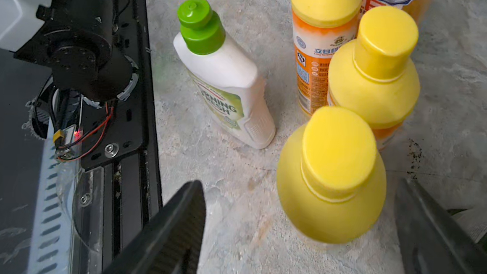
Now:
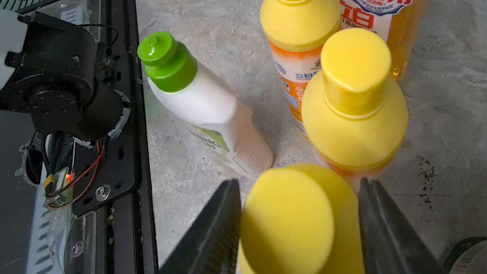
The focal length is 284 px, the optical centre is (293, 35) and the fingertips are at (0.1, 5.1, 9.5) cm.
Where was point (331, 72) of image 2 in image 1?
[368, 38]
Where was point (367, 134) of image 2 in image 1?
[389, 96]
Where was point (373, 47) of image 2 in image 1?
[404, 21]
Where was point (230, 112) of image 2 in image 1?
[252, 79]
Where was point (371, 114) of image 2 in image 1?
[394, 79]
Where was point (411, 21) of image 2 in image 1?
[418, 14]
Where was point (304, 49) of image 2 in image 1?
[328, 25]
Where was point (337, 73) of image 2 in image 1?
[374, 39]
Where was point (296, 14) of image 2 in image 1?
out of view
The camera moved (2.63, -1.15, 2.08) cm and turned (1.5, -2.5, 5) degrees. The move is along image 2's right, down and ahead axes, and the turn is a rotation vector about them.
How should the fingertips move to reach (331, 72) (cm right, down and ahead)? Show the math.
Match in image 1: (368, 38)
Lens distortion: small
Without the rotation = (368, 38) rotated by (-1.5, 2.5, -5) degrees = (382, 38)
Parallax in x = 382 − 331 = 51 px
Pixels from centre = 382 − 293 = 89 px
Depth = (focal length × move right − pixels from centre × move ahead) ÷ parallax = (284 × 2.63 − 89 × 2.08) ÷ 51 = (746.92 − 185.12) ÷ 51 = 561.8 ÷ 51 = 11.0 cm
Right of the camera = (x − centre x) × depth ÷ focal length = (331 − 293) × 11.0 ÷ 284 = 1.5 cm
Down from the camera = (y − centre y) × depth ÷ focal length = (72 − 35) × 11.0 ÷ 284 = 1.4 cm
From the fingertips = (right, down, depth) − fingertips = (1.5, 1.4, 11.0) − (0.1, 5.1, 9.5) = (1.4, -3.7, 1.5) cm
Would the fingertips close on that exact spot? no
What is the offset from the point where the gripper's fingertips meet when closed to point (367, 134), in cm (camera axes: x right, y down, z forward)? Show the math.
Match in image 1: (389, 96)
Lens distortion: small
Without the rotation = (389, 96) rotated by (-1.5, 2.5, -5) degrees = (409, 96)
Parallax in x = 409 − 367 = 42 px
Pixels from centre = 409 − 293 = 116 px
Depth = (focal length × move right − pixels from centre × move ahead) ÷ parallax = (284 × 2.63 − 116 × 2.08) ÷ 42 = (746.92 − 241.28) ÷ 42 = 505.64 ÷ 42 = 12.0 cm
Right of the camera ≈ 3.1 cm
Down from the camera ≈ 3.9 cm
From the fingertips = (right, down, depth) − fingertips = (3.1, 3.9, 12.0) − (0.1, 5.1, 9.5) = (3.0, -1.2, 2.5) cm
Would the fingertips close on that exact spot? no
